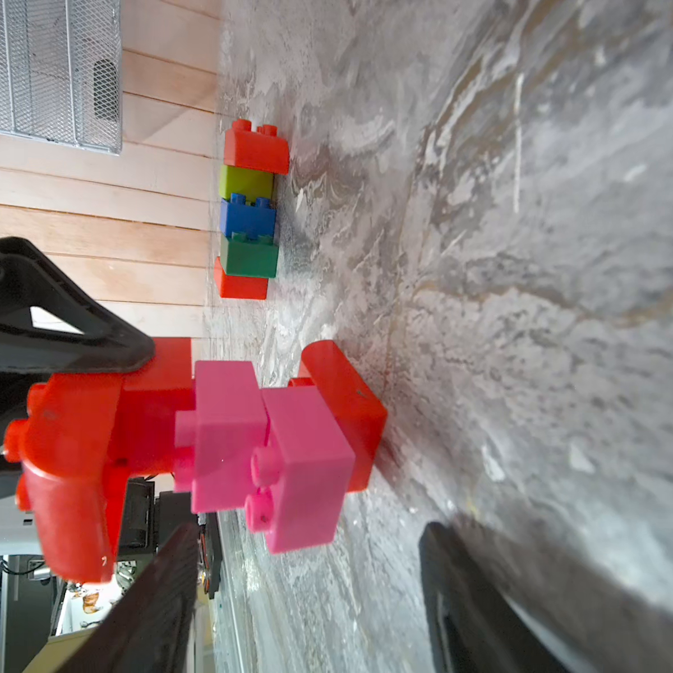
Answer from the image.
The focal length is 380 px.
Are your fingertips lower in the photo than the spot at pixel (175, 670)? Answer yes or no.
No.
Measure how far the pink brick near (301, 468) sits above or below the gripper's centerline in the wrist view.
The TCP, moving up or down in the tool frame to center on the pink brick near (301, 468), needs to go 1.6 centimeters up.
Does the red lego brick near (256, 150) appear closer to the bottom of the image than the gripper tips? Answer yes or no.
No.
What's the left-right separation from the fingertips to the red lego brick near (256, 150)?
Centering the tool tip on the red lego brick near (256, 150) calls for a sideways translation of 3.4 centimeters to the left.
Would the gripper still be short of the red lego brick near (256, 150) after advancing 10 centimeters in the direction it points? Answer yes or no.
Yes.
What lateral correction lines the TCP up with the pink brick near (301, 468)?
Relative to the jaws, the side-to-side position of the pink brick near (301, 468) is 0.3 centimeters to the left.
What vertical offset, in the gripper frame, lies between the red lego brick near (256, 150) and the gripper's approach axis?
Aligning the fingers with the red lego brick near (256, 150), as seen in the wrist camera, takes a vertical move of 7.8 centimeters up.
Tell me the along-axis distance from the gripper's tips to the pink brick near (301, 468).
The axial distance from the jaws to the pink brick near (301, 468) is 0.9 centimeters.
